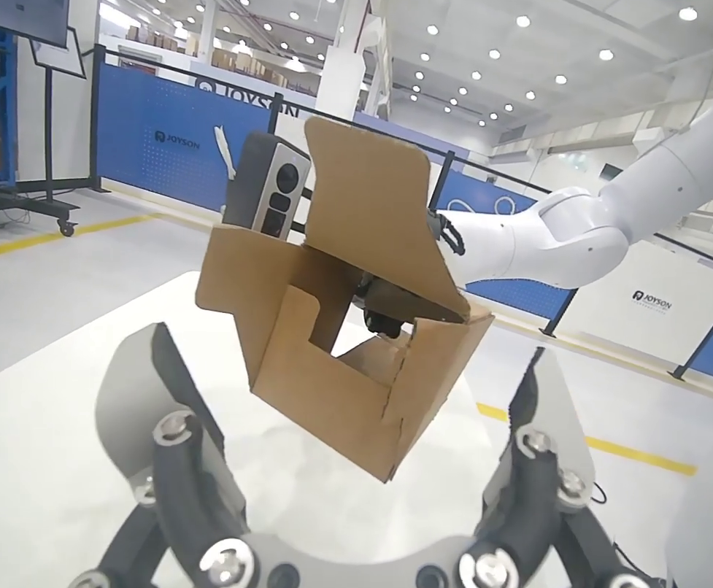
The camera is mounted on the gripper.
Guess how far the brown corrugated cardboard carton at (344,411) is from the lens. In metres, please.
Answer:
0.151m
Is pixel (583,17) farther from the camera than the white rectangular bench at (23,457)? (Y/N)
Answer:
Y
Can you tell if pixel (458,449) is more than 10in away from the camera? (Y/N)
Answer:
Y
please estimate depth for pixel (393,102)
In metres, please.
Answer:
6.386m
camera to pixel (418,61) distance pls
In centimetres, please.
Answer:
614.3cm
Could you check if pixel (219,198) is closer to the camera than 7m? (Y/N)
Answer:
Y
